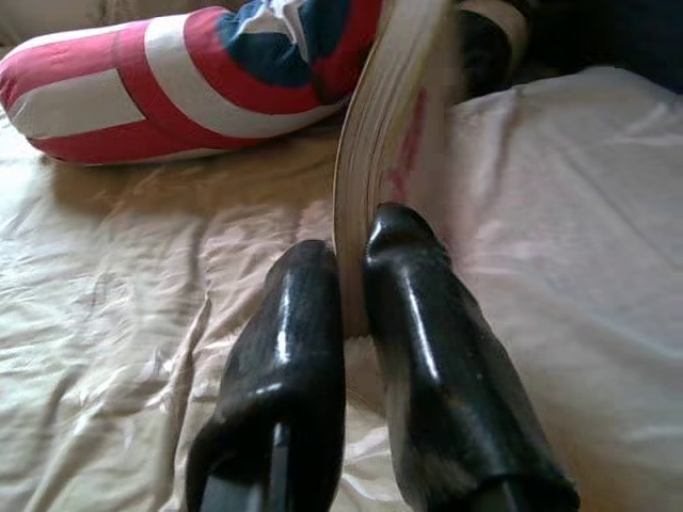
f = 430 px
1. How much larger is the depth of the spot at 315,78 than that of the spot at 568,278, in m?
Roughly 0.275m
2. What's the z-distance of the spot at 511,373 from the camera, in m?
Roughly 0.065m
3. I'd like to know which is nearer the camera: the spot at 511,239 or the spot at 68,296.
The spot at 511,239
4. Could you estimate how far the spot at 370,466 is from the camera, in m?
Roughly 0.369m
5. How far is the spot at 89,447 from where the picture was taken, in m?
Roughly 0.415m
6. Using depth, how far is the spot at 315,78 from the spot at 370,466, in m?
Roughly 0.518m
